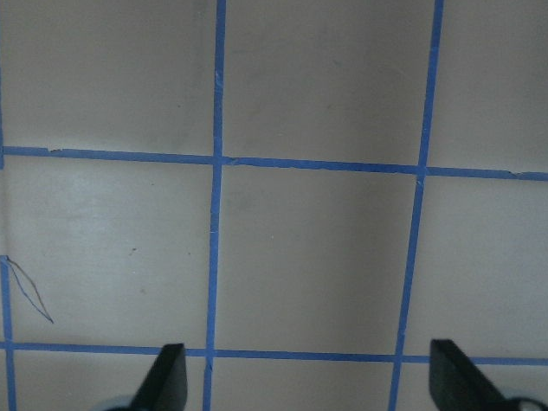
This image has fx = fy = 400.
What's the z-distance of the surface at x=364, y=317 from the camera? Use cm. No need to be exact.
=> approx. 50 centimeters
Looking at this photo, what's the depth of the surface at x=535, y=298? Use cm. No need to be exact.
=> approx. 50 centimeters
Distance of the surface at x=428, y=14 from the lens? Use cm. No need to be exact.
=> approx. 44 centimeters
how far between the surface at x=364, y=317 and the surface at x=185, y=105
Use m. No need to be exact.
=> approx. 0.33 meters
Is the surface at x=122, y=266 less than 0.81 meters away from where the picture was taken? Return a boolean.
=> true
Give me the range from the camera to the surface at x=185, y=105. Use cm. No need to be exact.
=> approx. 45 centimeters
